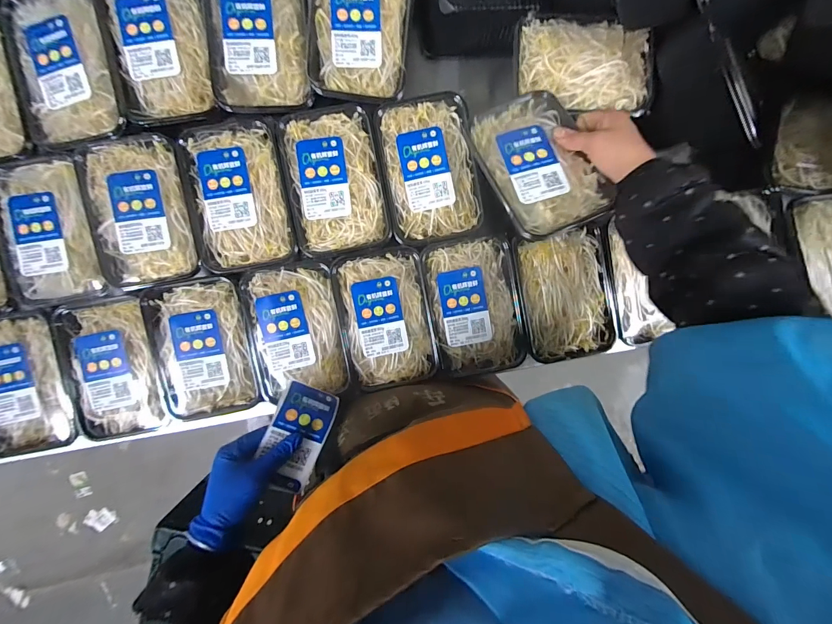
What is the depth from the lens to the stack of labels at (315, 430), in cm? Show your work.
Edge pixels: (315, 388), (276, 485)
Physical size across the line of sight ≈ 12.1 cm
Apparent size = √((315 - 276)² + (485 - 388)²) = 105 px
Focal length ≈ 360 px
Distance = focal length × physical size / apparent size = 360 × 12.1 / 105 = 41.5 cm
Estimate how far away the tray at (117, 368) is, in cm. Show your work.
Edge pixels: (92, 305), (128, 436)
Physical size across the line of sight ≈ 18.6 cm
Apparent size = √((128 - 92)² + (436 - 305)²) = 136 px
Distance = focal length × physical size / apparent size = 360 × 18.6 / 136 = 49.2 cm
